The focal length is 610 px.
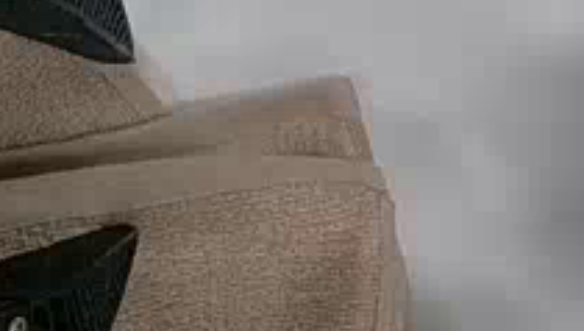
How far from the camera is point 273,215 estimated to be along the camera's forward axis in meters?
0.241

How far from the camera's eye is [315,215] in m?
0.244

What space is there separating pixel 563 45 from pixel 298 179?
13.3cm

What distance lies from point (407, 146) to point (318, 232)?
0.055 m

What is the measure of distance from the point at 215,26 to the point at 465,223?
0.146 m

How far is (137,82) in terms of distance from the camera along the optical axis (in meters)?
0.228

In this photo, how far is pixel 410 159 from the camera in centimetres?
26.3

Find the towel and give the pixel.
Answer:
[265, 271]

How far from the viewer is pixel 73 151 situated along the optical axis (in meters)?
0.226

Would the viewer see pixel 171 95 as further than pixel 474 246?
No

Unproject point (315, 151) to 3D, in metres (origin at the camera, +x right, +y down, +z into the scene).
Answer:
(0.010, -0.006, 0.243)

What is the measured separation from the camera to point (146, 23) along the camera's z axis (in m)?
0.223

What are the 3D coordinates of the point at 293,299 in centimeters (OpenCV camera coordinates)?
(0.1, 5.4, 25.0)

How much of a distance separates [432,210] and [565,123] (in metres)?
0.076

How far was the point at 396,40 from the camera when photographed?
0.242 m

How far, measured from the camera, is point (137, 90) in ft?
0.749
